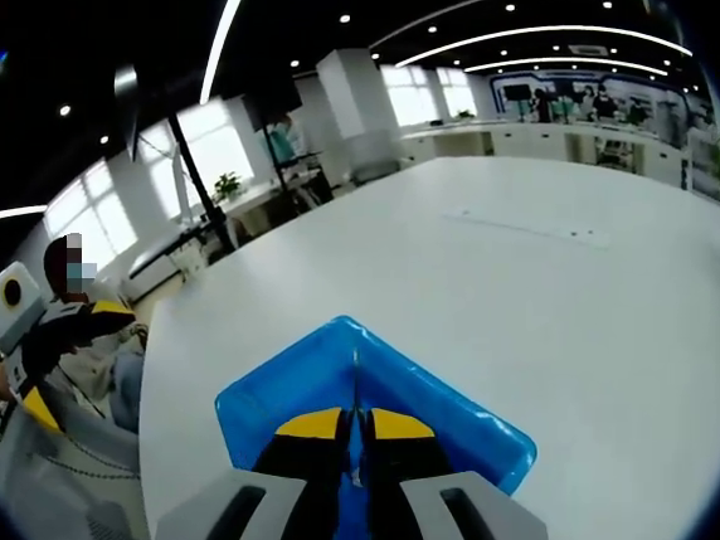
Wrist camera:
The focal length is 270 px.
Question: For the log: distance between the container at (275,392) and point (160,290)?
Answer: 424.0cm

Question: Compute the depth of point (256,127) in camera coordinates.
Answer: 169.2cm

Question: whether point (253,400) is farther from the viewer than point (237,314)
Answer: No

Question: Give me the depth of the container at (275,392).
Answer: 18.0cm

